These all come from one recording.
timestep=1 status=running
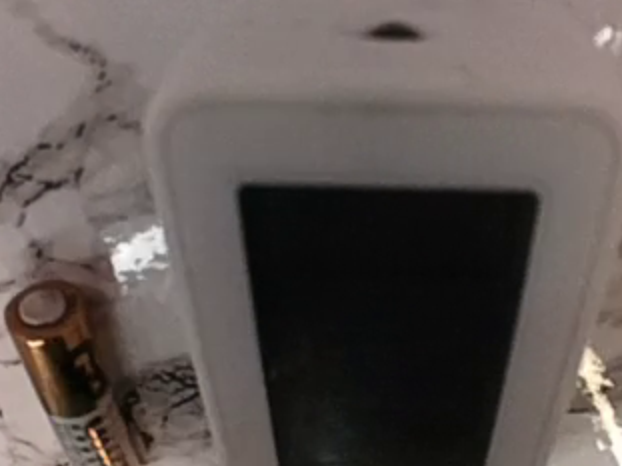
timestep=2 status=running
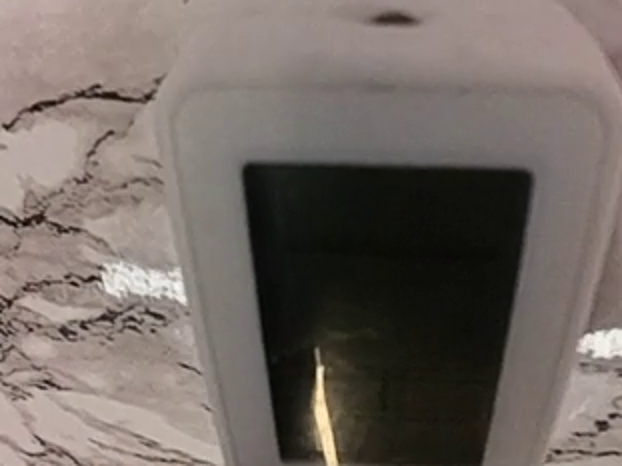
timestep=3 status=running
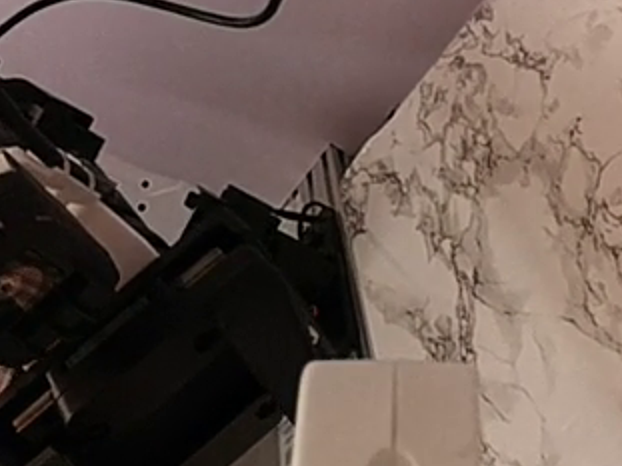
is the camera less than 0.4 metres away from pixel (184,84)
no
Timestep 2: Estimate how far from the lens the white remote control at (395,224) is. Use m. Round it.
approximately 0.06 metres
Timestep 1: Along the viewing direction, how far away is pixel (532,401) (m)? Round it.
approximately 0.06 metres
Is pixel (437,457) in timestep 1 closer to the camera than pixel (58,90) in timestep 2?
yes
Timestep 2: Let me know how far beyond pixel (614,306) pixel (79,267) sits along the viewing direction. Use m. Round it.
approximately 0.03 metres
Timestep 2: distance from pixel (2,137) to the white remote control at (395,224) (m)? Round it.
approximately 0.10 metres
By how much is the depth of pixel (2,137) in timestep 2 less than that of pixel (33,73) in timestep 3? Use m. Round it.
0.58 metres
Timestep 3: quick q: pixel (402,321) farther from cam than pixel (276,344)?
yes
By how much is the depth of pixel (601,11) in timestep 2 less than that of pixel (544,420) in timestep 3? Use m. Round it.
0.25 metres
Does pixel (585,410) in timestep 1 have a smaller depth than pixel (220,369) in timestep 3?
yes
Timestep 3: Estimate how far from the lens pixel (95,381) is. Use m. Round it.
approximately 0.17 metres
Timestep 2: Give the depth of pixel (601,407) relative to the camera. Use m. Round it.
approximately 0.11 metres
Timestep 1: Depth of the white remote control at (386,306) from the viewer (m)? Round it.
approximately 0.06 metres
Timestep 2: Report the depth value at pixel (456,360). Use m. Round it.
approximately 0.06 metres
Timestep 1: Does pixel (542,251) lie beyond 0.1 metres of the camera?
no
